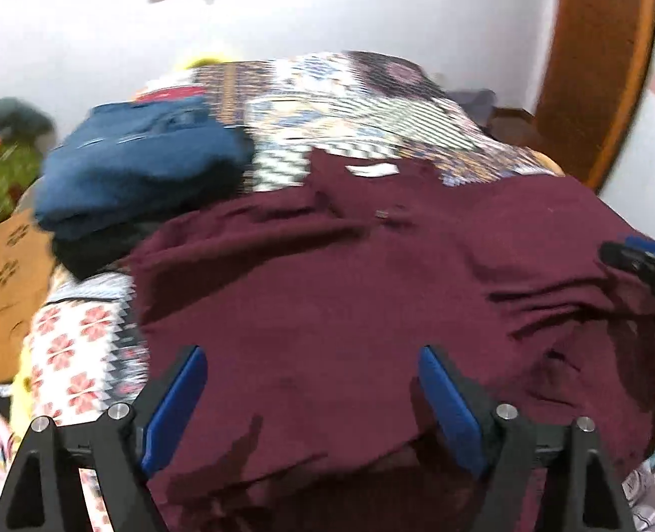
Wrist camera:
range the surface at (x=233, y=485) to the surface at (x=418, y=41): 71.3 inches
the surface at (x=271, y=401) z distance from camera: 6.7 inches
the surface at (x=233, y=485) camera distance: 5.0 inches
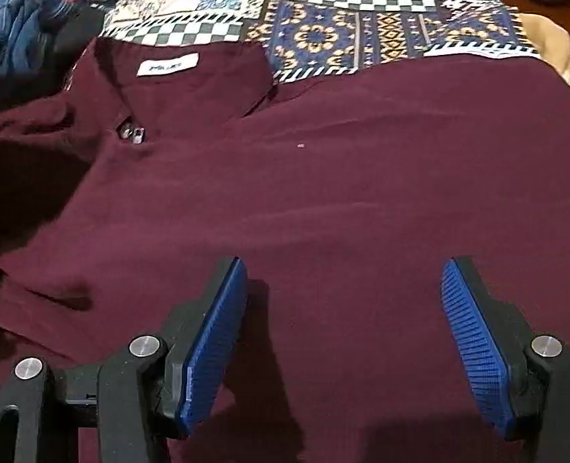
range the surface at (x=29, y=80) to the surface at (x=251, y=358): 15.1 inches
the surface at (x=556, y=291) z distance from camera: 5.1 inches
the surface at (x=160, y=118) camera distance: 12.4 inches
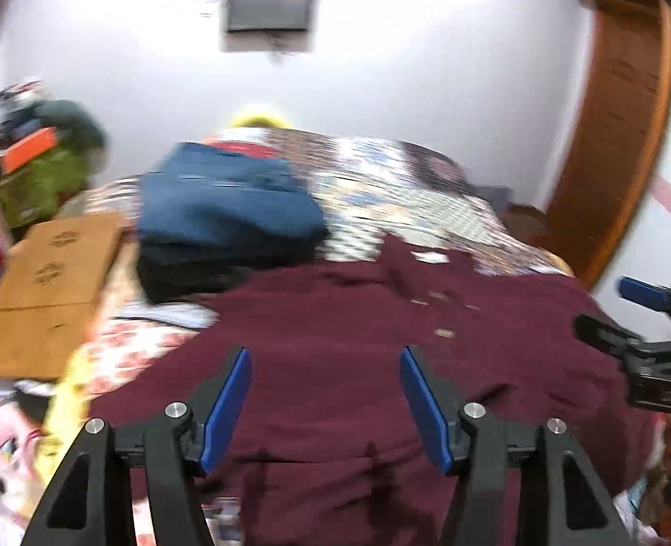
range the surface at (x=145, y=165) to the surface at (x=572, y=340): 70.2 inches
the surface at (x=415, y=30) z distance from camera: 42.7 inches
the surface at (x=483, y=368) camera distance: 11.3 inches
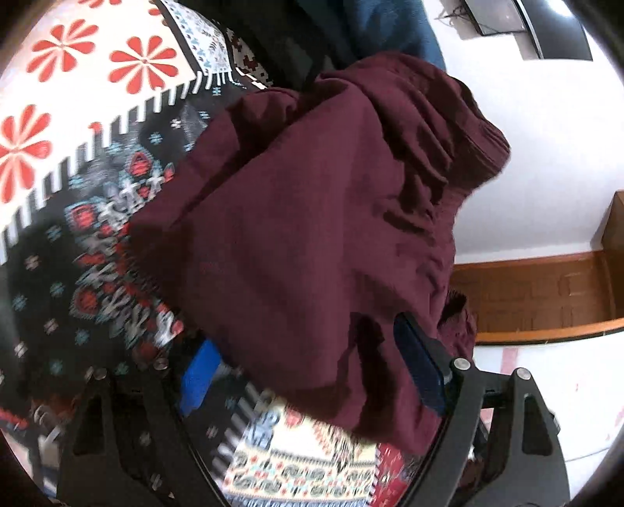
range the surface at (x=492, y=323) to the surface at (x=193, y=110): 85.5 inches
the surface at (x=193, y=110) z distance from camera: 3.9 inches
the surface at (x=492, y=323) camera distance: 58.6 inches
